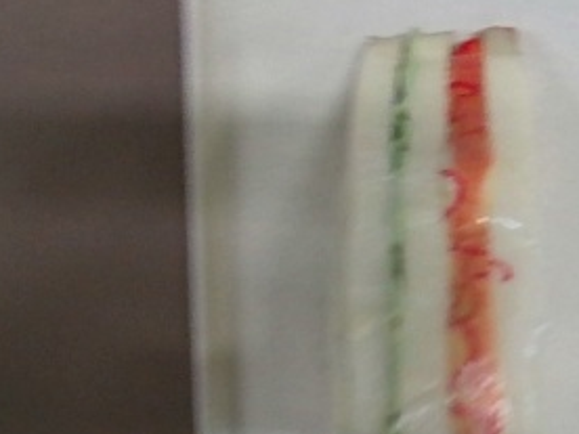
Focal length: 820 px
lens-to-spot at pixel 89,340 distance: 30.4 centimeters
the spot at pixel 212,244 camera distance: 28.8 centimeters
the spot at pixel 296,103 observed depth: 27.3 centimeters
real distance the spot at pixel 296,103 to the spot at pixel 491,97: 7.6 centimeters
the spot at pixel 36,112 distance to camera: 28.9 centimeters
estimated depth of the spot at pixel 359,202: 20.8 centimeters
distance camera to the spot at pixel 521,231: 20.1 centimeters
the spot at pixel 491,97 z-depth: 21.8 centimeters
